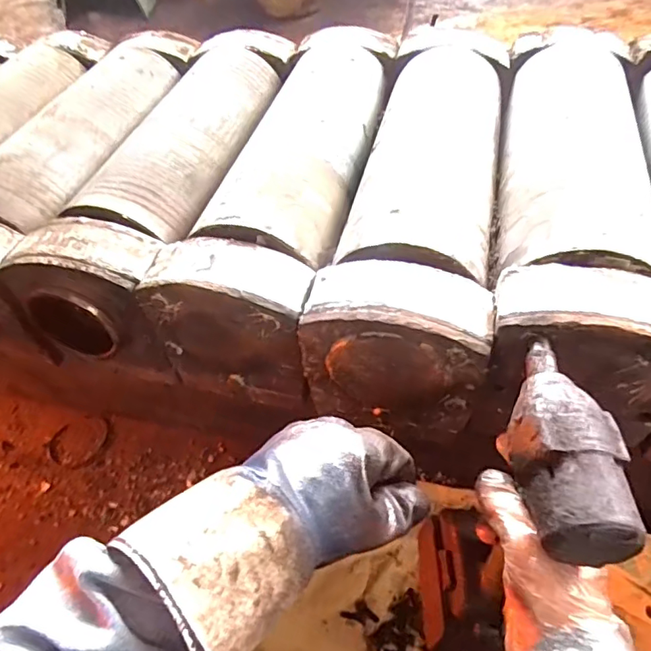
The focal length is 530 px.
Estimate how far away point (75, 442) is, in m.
0.89
